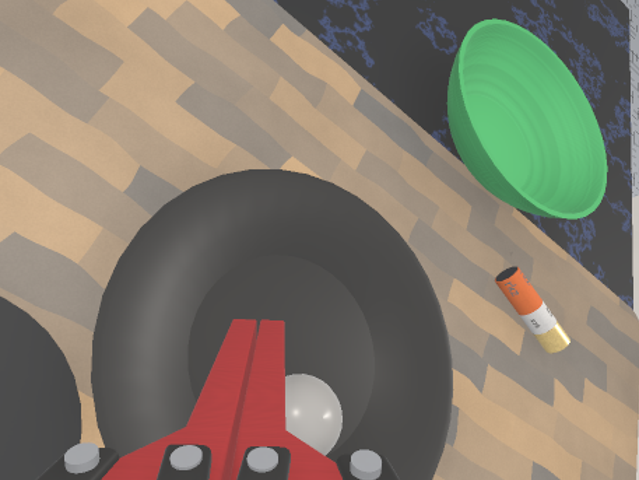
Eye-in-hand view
Prompt: Could you estimate how far the bowl at (525, 123) is from the camera? I need it in centimetres. No need to be exact. Say it as you would aloud.
Response: Thirty-one centimetres.

Prompt: Could you estimate how far the battery at (532, 309) is from the camera? I need it in centimetres. No need to be exact. Say it as you would aloud.
Response: Twenty-five centimetres.

Prompt: Could you estimate how far the ball at (312, 412) is from the camera? I need it in centimetres. No need to be exact. Say it as you would aloud.
Response: Fifteen centimetres.

Prompt: Could you estimate how far the plate at (297, 277) is from the camera? I need it in centimetres. No need to be exact. Say it as you would aloud.
Response: Nineteen centimetres.

Prompt: Could you estimate how far pixel (216, 251) is from the camera? I need it in centimetres. No need to be exact. Say it as you would aloud.
Response: Seventeen centimetres.

Prompt: Could you estimate how far pixel (442, 350) is from the camera? I need it in centimetres. No need to be exact. Say it as you would aloud.
Response: Twenty-one centimetres.

Prompt: How far away does pixel (450, 146) sit from the point where this was shot? I need it in centimetres. No need to be exact. Say it as you would aloud.
Response: Twenty-eight centimetres.

Prompt: Can you tell how much farther the camera is from pixel (523, 100) than from pixel (134, 294)? I need it in centimetres. No need to be exact. Say it as you would aloud.
Response: Sixteen centimetres.

